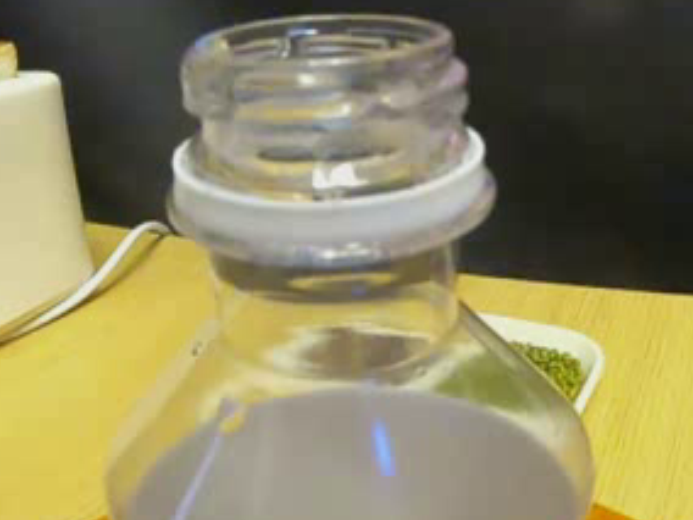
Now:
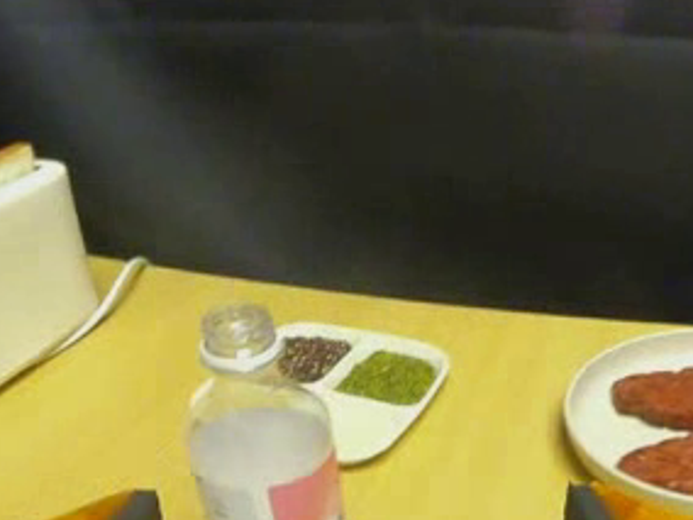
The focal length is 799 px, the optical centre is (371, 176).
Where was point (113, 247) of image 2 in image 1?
[121, 210]
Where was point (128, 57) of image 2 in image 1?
out of view
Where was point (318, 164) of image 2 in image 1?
hidden
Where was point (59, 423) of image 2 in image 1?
[0, 425]
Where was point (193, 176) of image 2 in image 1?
hidden
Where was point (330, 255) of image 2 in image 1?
hidden
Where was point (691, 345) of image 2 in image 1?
out of view
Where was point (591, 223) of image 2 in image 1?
out of view
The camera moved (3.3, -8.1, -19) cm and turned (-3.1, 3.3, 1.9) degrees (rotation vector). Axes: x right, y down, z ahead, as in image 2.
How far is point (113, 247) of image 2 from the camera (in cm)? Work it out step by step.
Match in image 1: (121, 210)
Lens distortion: too large to triangulate
Estimated depth ≈ 89.9 cm
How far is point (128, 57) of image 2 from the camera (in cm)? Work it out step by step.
Match in image 1: out of view, so can't triangulate
Estimated depth ≈ 81.1 cm
